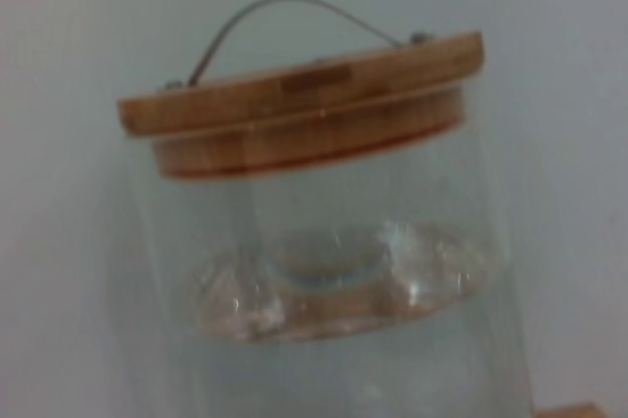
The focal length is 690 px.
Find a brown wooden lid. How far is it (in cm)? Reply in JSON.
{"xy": [337, 82], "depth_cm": 22.1}
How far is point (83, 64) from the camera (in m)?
0.384
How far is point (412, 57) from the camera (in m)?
0.229
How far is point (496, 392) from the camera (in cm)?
42.8
